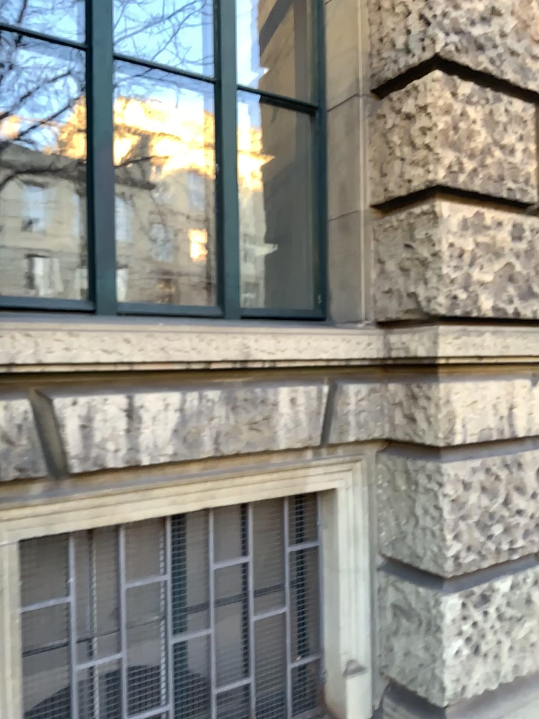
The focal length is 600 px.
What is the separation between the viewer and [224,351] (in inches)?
84.8

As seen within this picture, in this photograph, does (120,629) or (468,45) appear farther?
(468,45)

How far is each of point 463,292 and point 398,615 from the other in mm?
1362

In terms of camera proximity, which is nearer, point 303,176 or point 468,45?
point 468,45

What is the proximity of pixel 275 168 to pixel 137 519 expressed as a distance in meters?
2.31

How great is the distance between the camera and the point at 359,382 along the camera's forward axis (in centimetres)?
246

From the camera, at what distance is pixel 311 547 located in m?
2.66

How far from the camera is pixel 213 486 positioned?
7.21ft

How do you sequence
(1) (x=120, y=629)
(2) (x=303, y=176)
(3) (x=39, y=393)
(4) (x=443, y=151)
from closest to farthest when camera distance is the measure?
(3) (x=39, y=393) → (1) (x=120, y=629) → (4) (x=443, y=151) → (2) (x=303, y=176)

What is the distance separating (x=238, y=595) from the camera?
2.43 meters

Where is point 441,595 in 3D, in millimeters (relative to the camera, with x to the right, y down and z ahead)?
(675, 954, 2359)

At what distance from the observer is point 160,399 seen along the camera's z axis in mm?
2045

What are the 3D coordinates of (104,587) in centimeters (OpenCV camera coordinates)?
(-61, 87, 224)

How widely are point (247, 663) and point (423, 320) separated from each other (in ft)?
5.10

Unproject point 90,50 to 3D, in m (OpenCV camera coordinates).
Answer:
(-0.67, -1.14, 2.28)

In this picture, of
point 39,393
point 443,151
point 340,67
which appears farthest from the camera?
point 340,67

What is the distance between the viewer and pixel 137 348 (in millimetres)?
1965

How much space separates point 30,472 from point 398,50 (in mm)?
2194

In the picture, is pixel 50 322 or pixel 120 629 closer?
pixel 50 322

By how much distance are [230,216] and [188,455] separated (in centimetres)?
103

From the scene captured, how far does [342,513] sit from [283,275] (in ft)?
5.19

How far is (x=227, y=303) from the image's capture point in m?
2.56

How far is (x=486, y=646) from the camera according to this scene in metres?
2.47
